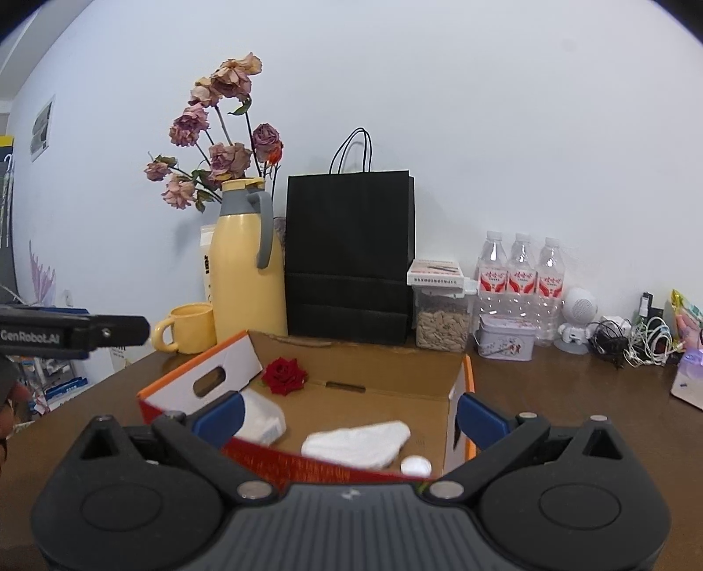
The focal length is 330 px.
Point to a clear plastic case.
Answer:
(263, 415)

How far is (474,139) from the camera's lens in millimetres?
575

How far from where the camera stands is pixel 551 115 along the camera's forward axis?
50.2 centimetres

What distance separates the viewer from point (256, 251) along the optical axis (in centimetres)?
52.2

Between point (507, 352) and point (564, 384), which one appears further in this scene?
point (507, 352)

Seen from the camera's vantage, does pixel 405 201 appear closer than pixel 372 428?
No

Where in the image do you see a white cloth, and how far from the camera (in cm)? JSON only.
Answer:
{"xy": [358, 443], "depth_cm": 32.1}

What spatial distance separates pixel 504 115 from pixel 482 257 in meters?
0.319

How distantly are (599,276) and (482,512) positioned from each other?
750 millimetres

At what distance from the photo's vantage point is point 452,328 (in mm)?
573

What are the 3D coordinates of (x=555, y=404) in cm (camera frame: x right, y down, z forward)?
(29.6, 12.7, 39.8)

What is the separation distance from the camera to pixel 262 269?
530mm

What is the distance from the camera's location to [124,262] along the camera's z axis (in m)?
0.969

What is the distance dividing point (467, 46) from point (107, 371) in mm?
1768

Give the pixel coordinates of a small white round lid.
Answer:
(415, 465)

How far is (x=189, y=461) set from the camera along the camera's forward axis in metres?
0.063

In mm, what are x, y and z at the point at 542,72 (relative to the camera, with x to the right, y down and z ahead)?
(418, -536, 472)

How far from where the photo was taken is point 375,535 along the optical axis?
4.5 cm

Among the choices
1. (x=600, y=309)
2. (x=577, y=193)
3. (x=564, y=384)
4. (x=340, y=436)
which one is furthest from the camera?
(x=600, y=309)

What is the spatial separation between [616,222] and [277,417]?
0.754 meters
